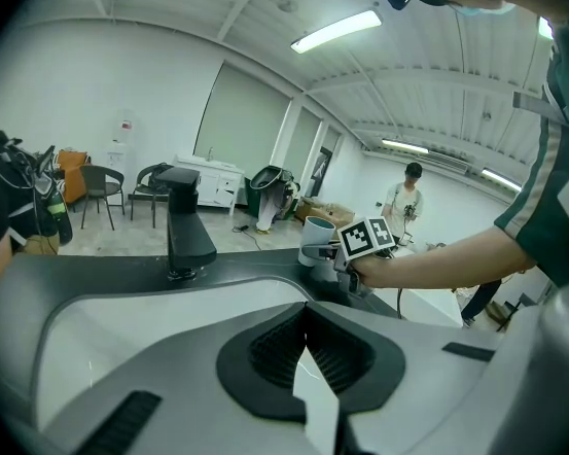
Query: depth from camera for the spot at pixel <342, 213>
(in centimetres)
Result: Close to 308.7 cm.
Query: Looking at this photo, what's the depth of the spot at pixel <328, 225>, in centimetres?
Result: Approximately 42.6 cm.
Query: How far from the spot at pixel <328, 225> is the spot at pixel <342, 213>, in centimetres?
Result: The distance is about 288.7 cm.
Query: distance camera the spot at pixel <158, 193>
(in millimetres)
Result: It's roughly 1661 mm from the lens.
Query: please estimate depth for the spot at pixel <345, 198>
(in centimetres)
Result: The depth is 492.5 cm.
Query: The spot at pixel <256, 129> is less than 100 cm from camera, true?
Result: No
